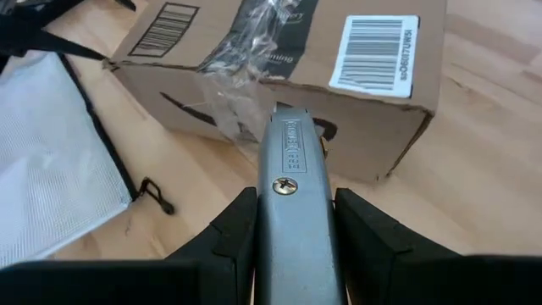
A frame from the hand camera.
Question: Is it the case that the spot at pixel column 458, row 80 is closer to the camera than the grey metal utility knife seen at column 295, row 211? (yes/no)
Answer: No.

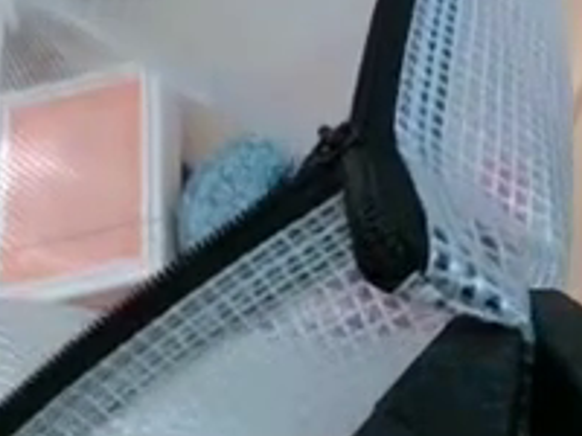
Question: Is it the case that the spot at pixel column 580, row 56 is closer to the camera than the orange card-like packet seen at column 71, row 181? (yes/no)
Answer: No.

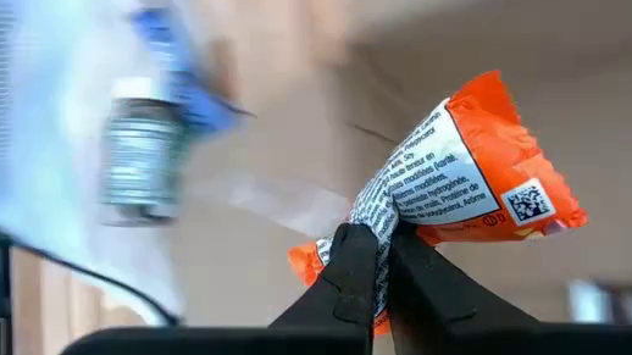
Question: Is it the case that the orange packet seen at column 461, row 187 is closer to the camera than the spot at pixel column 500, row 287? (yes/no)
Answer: Yes.

